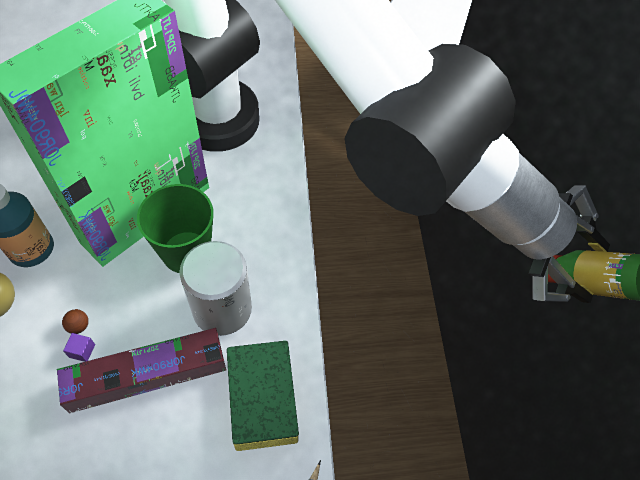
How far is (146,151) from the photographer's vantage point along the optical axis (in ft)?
2.36

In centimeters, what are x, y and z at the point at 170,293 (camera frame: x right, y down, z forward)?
(-19.0, 6.8, 78.8)

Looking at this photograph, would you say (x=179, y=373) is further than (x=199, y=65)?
No

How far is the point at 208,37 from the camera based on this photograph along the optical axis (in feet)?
2.50

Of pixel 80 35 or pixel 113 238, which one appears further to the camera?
pixel 113 238

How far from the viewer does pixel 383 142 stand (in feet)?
1.50

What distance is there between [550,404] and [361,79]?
68.6 cm

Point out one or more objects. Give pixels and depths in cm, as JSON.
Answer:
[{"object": "bottle", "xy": [604, 272], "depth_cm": 59.9}, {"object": "cup", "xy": [175, 222], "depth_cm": 81.0}]

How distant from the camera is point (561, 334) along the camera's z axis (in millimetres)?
901

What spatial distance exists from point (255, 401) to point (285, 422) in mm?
41

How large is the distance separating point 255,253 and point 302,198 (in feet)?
0.36

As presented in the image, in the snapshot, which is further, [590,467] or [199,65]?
[590,467]

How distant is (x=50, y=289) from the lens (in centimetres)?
78.4

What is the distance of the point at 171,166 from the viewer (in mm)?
774

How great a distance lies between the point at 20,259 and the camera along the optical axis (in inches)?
30.73

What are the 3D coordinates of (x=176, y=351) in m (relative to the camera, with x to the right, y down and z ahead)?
(-0.165, 0.128, 0.712)

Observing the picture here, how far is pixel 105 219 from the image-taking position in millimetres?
743

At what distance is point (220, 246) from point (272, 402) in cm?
18.3
